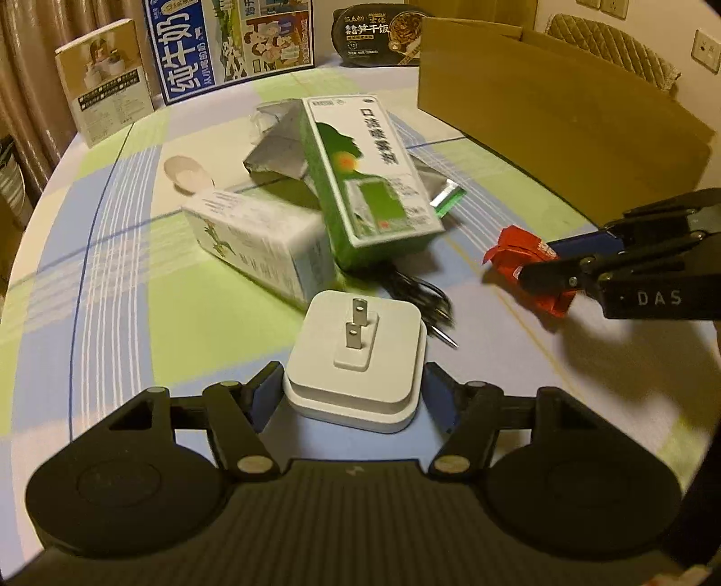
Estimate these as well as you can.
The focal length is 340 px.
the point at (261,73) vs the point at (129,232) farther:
the point at (261,73)
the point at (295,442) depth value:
14.8 cm
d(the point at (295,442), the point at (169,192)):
26.3 cm
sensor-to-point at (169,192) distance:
28.4 cm
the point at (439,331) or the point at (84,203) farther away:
the point at (84,203)
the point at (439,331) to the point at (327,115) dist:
14.7 cm
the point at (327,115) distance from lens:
19.2 cm
